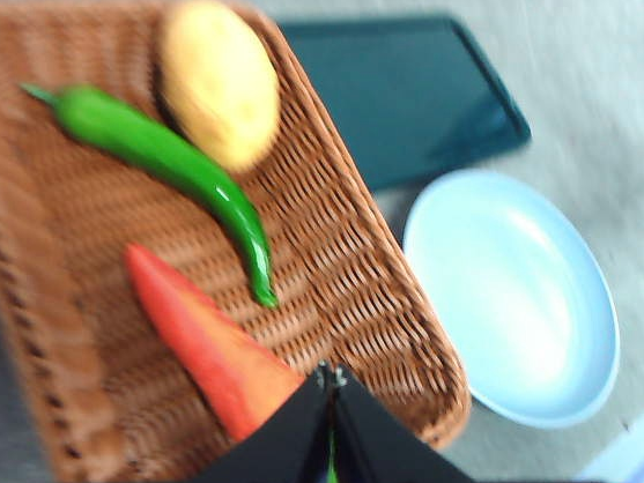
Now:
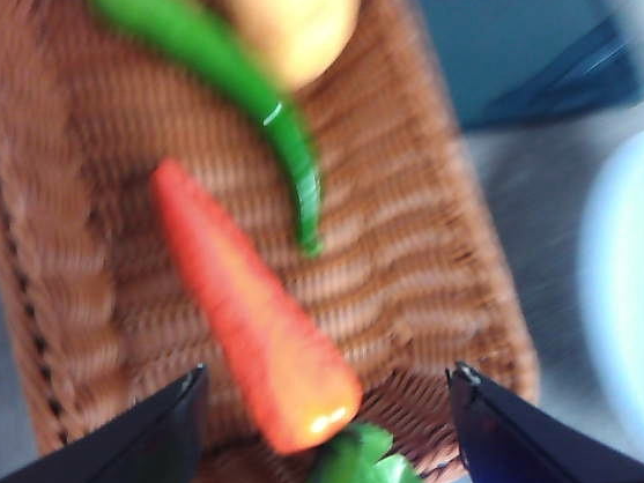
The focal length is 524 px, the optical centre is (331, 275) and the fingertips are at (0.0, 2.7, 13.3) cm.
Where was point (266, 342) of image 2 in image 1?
[240, 376]
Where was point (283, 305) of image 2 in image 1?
[250, 345]
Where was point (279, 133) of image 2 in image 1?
[228, 211]
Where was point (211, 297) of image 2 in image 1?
[188, 348]
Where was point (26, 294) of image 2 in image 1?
[39, 358]
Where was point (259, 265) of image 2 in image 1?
[225, 317]
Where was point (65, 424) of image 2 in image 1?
[84, 466]
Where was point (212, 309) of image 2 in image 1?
[189, 359]
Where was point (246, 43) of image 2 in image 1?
[194, 143]
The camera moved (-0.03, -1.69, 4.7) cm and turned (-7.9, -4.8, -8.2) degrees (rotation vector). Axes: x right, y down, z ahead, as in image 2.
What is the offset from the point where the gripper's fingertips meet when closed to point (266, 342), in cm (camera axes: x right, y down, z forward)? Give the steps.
In image 1: (240, 376)
Lens distortion: small
With the camera's turn undone = (240, 376) rotated by (7.9, 4.8, 8.2) degrees = (278, 292)
Shift in y = 292 - 342 = -50 px
Pixels from centre = 292 - 275 = 17 px
Depth = (focal length * move down - pixels from centre * move ahead) / shift = (524 * (-1.69) - 17 * 4.7) / (-50) = (-885.56 - 79.9) / (-50) = -965.46 / (-50) = 19.3 cm
Right of the camera = (x - centre x) * depth / focal length = (266 - 331) * 19.3 / 524 = -2.4 cm
Down from the camera = (y - centre y) * depth / focal length = (342 - 275) * 19.3 / 524 = 2.5 cm
From the fingertips = (right, down, depth) - fingertips = (-2.4, 2.5, 19.3) - (0.0, 2.7, 13.3) = (-2.4, -0.2, 6.0) cm
Would closing now pinch that exact spot? no
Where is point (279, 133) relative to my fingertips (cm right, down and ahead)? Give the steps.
In image 1: (228, 211)
Lens distortion: small
With the camera's turn undone = (228, 211) rotated by (7.9, 4.8, 8.2) degrees = (286, 126)
Shift in x = 286 - 279 = 7 px, too small to triangulate
Estimated depth ≈ 25.1 cm
Right of the camera = (x - centre x) * depth / focal length = (279 - 331) * 25.1 / 524 = -2.5 cm
Down from the camera = (y - centre y) * depth / focal length = (133 - 275) * 25.1 / 524 = -6.8 cm
From the fingertips = (right, down, depth) - fingertips = (-2.5, -6.8, 25.1) - (0.0, 2.7, 13.3) = (-2.5, -9.5, 11.8) cm
Would closing now pinch that exact spot? no
